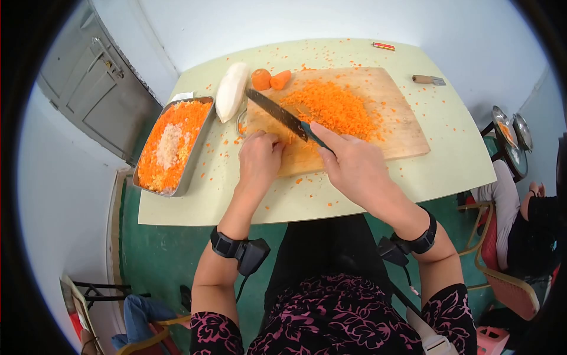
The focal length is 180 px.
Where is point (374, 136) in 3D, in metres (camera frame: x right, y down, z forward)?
(0.154, -0.082, 0.326)

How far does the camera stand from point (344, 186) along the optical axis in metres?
0.203

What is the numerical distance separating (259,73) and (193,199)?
1.032ft

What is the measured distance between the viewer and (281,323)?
20.3cm

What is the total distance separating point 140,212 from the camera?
0.337m

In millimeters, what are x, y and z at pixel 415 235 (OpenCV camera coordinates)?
(168, 79, 206)

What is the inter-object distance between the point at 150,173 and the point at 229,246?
10.43 inches

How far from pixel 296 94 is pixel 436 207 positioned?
1.222 m

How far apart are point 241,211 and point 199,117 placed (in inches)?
10.26

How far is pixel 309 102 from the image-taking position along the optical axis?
1.184 ft

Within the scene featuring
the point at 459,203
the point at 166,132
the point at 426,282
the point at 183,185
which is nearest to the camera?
the point at 426,282

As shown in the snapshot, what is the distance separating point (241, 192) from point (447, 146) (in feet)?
1.521

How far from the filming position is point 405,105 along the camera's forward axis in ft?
1.137

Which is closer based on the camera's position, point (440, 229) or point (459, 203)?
point (440, 229)

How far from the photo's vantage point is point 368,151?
0.637ft

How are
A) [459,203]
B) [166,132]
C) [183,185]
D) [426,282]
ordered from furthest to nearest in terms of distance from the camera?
[459,203] > [166,132] > [183,185] > [426,282]

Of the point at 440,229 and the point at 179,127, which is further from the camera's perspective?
the point at 179,127

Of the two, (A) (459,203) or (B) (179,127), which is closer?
(B) (179,127)

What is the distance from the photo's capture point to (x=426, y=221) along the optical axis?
208 millimetres

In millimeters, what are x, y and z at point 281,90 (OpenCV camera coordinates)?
(-33, -208, 391)

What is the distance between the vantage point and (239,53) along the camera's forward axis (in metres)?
0.515

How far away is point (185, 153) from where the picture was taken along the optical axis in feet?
1.089

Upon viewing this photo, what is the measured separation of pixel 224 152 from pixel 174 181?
0.411ft
